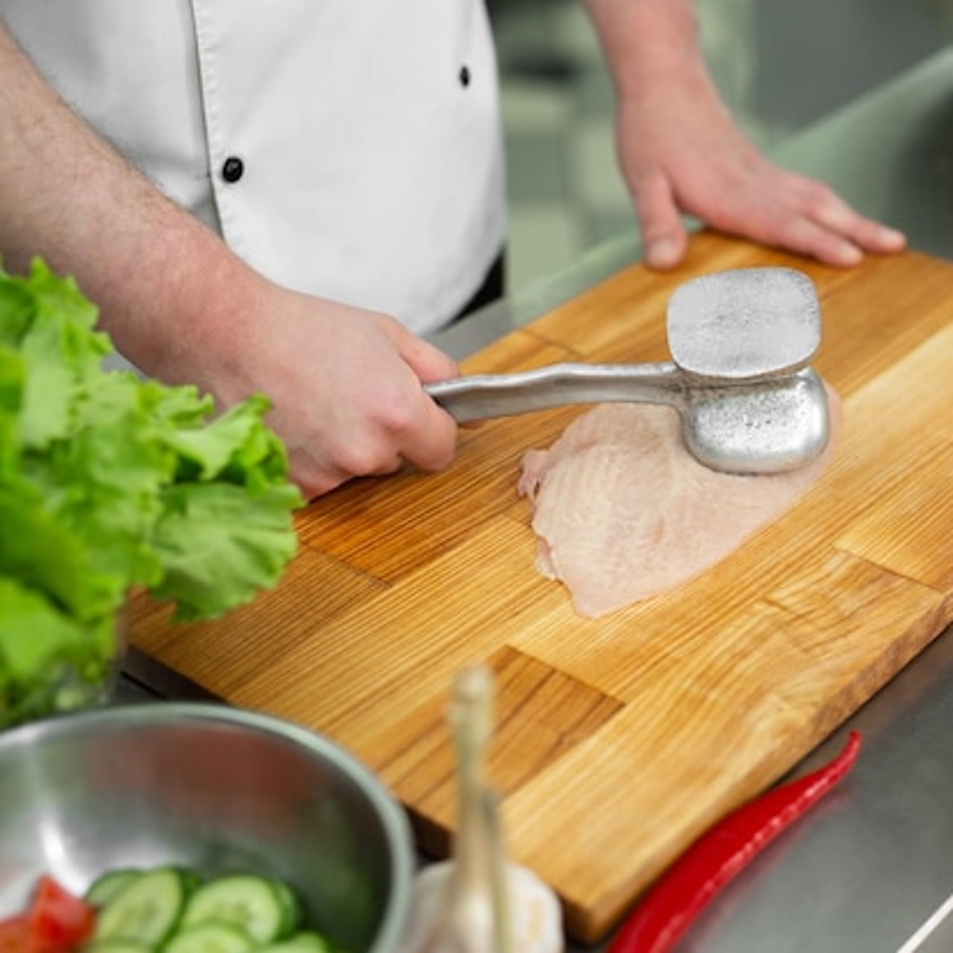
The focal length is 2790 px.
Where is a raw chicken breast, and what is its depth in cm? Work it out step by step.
Position in the image: (643, 505)
Edge pixels: (532, 519), (822, 470)
Size in pixels = √((822 - 532)² + (519 - 470)²) = 294 px
Real size ≈ 14.3 cm
Depth = focal length · real size / size in pixels = 2790 · 14.3 / 294 = 135.7 cm
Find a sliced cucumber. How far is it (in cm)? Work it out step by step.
Position in the image: (245, 905)
Edge pixels: (189, 901), (295, 912)
Size in pixels = √((295 - 189)² + (912 - 901)²) = 107 px
Real size ≈ 4.2 cm
Depth = focal length · real size / size in pixels = 2790 · 4.2 / 107 = 109.5 cm
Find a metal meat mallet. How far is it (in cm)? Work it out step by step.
Position in the image: (703, 374)
Edge pixels: (436, 397), (813, 355)
Size in pixels = √((813 - 436)² + (397 - 355)²) = 379 px
Real size ≈ 18.6 cm
Depth = focal length · real size / size in pixels = 2790 · 18.6 / 379 = 136.9 cm
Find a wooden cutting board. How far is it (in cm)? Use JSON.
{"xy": [721, 638], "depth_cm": 127.1}
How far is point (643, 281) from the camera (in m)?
1.574
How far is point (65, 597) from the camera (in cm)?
107.6
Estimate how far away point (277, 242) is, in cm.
151.2
